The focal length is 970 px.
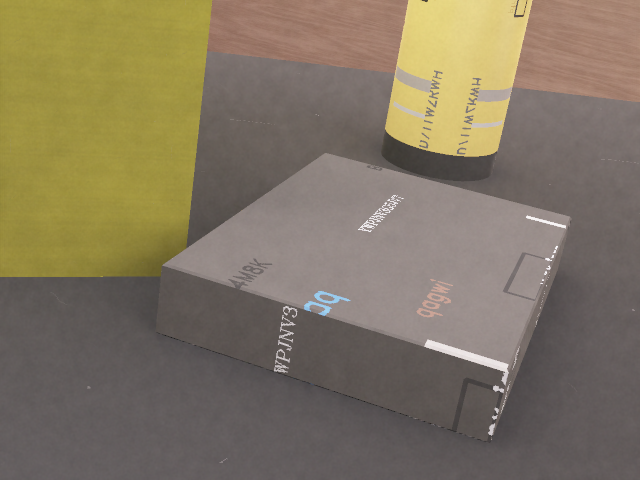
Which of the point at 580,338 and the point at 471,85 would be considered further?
the point at 471,85

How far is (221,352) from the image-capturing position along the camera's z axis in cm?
33.5

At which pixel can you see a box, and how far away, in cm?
(373, 290), 33.7 cm

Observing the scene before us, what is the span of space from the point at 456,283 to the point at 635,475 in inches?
3.54

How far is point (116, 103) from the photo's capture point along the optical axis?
35.0cm

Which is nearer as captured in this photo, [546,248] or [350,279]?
[350,279]

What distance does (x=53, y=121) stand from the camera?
346 millimetres

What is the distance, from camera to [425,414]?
12.37 inches

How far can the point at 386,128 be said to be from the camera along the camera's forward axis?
0.57 meters

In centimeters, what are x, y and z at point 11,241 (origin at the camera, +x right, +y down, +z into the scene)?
(-11.4, 0.1, 35.9)

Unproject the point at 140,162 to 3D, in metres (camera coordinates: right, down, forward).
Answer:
(-0.067, -0.029, 0.362)

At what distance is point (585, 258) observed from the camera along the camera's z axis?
471 mm

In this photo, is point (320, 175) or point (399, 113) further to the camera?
point (399, 113)

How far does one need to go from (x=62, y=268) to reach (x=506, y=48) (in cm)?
27.9

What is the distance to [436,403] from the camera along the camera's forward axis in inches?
12.26

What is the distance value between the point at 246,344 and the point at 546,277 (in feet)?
0.40

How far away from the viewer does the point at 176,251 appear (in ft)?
1.25

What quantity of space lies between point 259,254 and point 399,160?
0.22 metres
